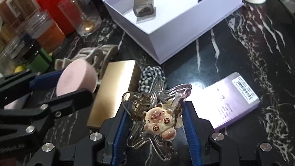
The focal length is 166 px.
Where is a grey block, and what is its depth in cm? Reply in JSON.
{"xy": [144, 6], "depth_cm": 33.6}
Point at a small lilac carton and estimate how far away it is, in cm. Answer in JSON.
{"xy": [230, 106], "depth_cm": 16.1}
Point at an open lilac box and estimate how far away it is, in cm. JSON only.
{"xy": [179, 36], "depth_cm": 24.6}
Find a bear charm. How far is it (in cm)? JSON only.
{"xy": [157, 119], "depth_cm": 9.1}
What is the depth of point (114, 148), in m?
0.071
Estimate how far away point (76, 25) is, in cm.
37.3
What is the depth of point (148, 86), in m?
0.200
